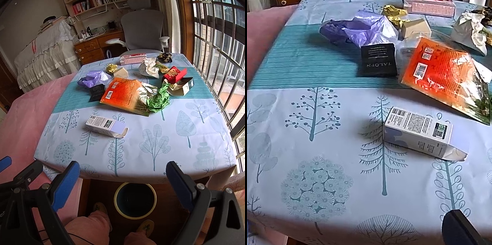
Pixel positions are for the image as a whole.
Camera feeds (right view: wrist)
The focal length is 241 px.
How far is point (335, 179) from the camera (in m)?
0.30
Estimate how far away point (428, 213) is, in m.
0.26
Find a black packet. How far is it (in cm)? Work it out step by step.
Position in the image: (377, 60)
Edge pixels: (361, 60), (395, 60)
Apparent size = 395 - 361 = 34 px
Real size ~ 6.0 cm
Depth = focal length * real size / apparent size = 241 * 6.0 / 34 = 42.5 cm
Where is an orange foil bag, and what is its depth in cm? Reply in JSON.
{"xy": [445, 74], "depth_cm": 33.7}
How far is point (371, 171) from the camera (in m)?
0.30
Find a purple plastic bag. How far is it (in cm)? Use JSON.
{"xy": [359, 29], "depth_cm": 40.0}
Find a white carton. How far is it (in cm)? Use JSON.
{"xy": [419, 133], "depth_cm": 28.3}
